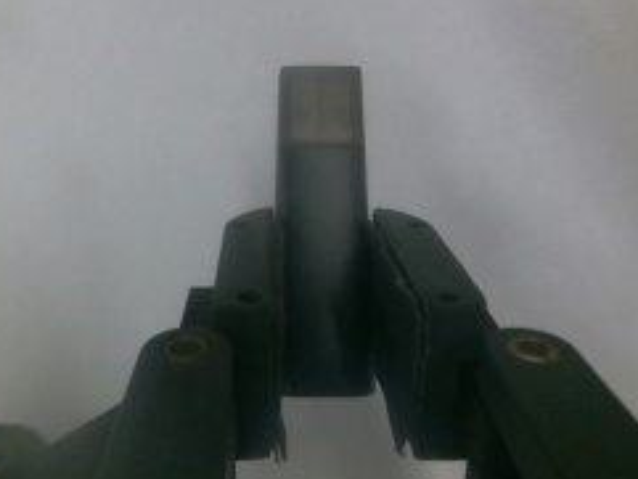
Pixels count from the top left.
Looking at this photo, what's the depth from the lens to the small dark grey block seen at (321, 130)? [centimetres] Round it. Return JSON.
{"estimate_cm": 10}
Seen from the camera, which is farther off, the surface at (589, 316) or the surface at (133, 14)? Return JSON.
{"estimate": "surface at (133, 14)"}
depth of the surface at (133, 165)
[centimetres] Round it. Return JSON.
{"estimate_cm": 16}
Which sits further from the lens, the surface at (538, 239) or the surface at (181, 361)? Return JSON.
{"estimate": "surface at (538, 239)"}
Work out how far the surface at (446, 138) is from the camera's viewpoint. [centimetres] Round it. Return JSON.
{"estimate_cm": 16}
